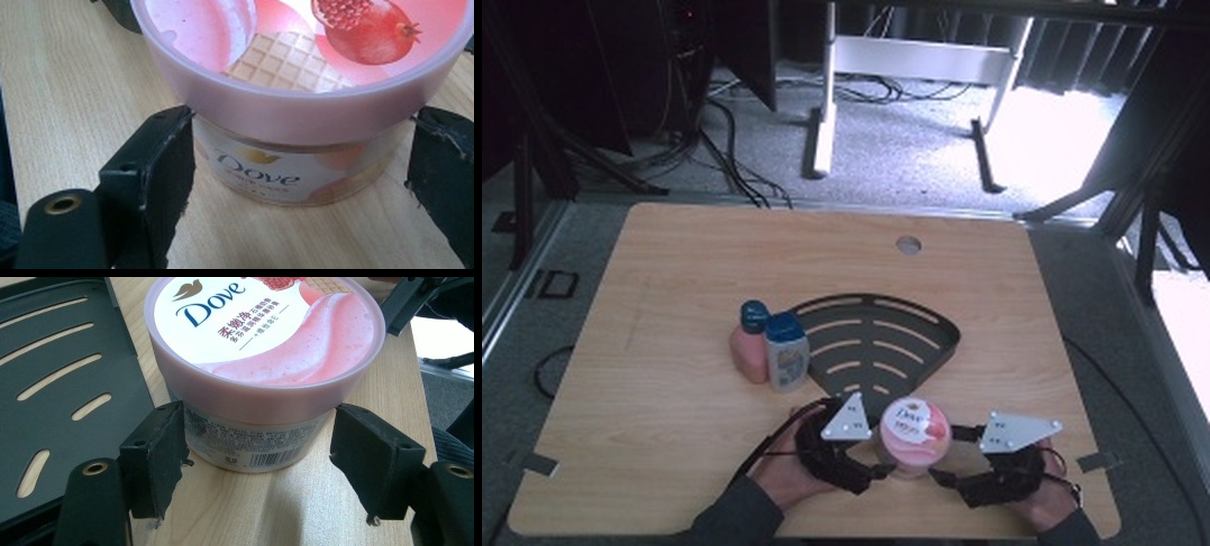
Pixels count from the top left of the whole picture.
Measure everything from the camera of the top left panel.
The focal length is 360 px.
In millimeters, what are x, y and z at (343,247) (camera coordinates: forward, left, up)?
(125, -37, -39)

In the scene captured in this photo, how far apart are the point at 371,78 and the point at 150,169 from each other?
0.044 metres

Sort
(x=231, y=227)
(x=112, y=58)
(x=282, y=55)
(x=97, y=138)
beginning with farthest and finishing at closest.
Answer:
(x=112, y=58) > (x=97, y=138) > (x=231, y=227) > (x=282, y=55)

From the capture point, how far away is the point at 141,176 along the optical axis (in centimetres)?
6.4

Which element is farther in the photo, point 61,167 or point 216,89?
point 61,167

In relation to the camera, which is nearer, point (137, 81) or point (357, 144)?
point (357, 144)

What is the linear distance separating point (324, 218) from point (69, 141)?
0.108 m

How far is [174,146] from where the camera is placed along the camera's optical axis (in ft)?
0.250

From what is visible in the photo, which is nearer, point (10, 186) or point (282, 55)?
point (282, 55)

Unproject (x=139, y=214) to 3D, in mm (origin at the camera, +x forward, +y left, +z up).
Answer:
(66, 17, -14)

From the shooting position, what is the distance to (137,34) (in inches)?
7.31

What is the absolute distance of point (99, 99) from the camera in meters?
0.167

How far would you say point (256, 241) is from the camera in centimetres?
12.9

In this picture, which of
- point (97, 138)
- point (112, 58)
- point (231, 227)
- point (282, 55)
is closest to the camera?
point (282, 55)

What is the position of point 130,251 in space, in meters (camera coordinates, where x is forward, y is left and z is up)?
(0.069, 0.019, -0.021)

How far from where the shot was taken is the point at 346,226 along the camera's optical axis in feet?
0.422

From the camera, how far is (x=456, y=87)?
0.153 metres

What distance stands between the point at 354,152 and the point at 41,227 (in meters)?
0.065

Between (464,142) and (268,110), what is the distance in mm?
42

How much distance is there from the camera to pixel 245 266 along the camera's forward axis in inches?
4.94

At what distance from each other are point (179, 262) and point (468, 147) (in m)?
0.097

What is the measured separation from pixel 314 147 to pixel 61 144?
117 mm

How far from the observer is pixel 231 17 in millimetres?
78
